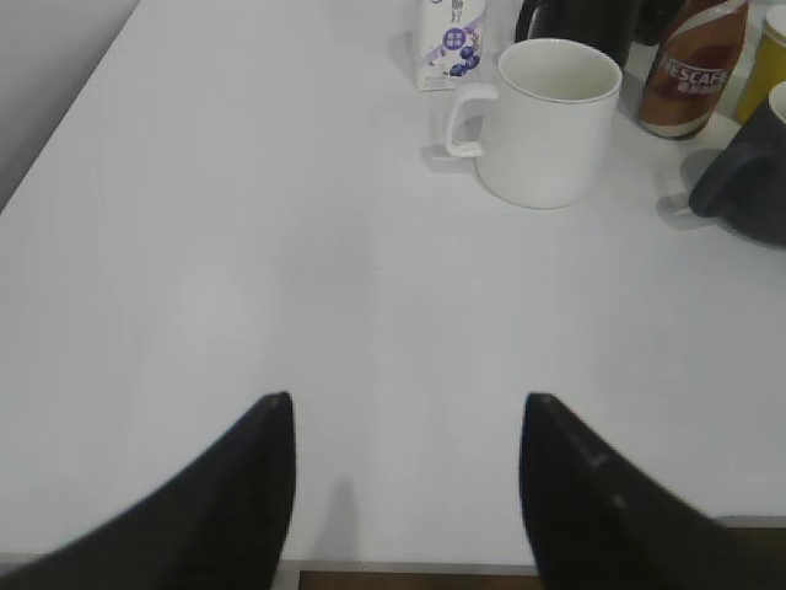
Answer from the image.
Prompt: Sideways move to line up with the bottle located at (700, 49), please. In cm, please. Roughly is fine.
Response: right by 22 cm

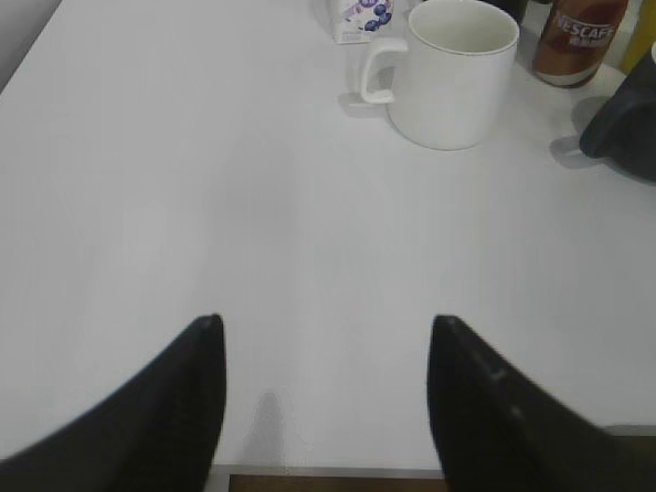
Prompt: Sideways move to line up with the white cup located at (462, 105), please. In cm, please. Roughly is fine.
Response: right by 11 cm

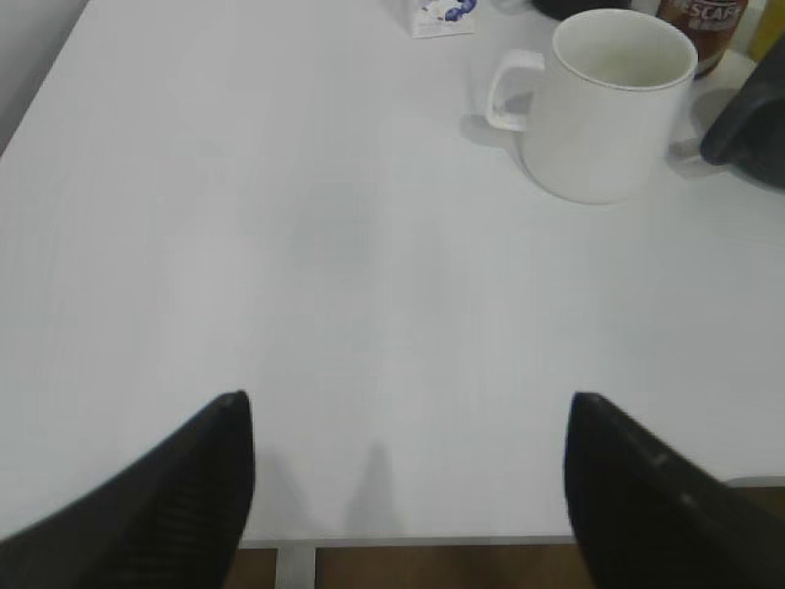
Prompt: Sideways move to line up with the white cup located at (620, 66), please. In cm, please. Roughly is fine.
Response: right by 14 cm

